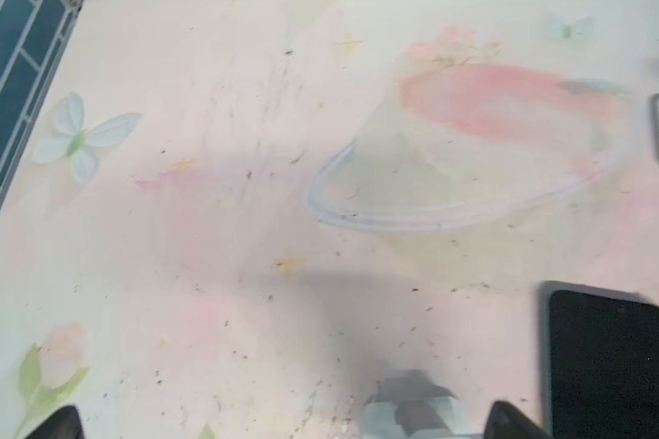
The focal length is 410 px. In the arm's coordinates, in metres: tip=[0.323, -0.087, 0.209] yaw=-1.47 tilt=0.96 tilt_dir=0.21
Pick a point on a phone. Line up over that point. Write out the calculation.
Phone: at (616, 413)
Where the gripper would land: (321, 420)
Gap right in the picture ≈ 0.179 m
Gap up in the picture ≈ 0.002 m
Picture right, in the arm's axes = (cos(yaw), sin(yaw)) = (cos(-1.47), sin(-1.47)) = (0.101, -0.995)
Picture up, in the arm's axes = (-sin(yaw), cos(yaw)) = (0.995, 0.101)
Move = gap right × picture right + gap up × picture up = 0.179 × (0.101, -0.995) + 0.002 × (0.995, 0.101) = (0.020, -0.178) m
Goal = tip + move = (0.323, -0.087) + (0.020, -0.178) = (0.343, -0.265) m
Length of the move = √(0.020² + (-0.178)²) = 0.179 m
Already lined up (within 0.02 m)? 0.179 ≥ 0.02, so no
